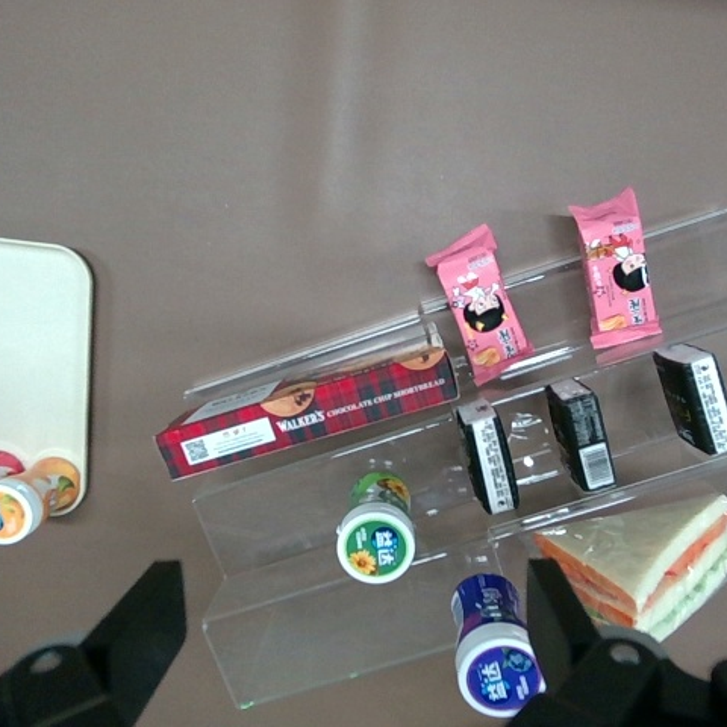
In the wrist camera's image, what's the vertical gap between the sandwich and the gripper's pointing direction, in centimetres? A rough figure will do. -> 9 centimetres down
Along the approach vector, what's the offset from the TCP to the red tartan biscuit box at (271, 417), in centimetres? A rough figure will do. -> 30 centimetres
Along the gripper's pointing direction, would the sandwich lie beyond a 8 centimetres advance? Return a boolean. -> true
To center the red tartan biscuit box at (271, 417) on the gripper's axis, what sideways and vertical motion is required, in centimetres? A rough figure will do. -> 9 centimetres left, 3 centimetres down
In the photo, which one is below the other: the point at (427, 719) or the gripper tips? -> the point at (427, 719)
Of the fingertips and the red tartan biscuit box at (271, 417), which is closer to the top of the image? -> the red tartan biscuit box at (271, 417)
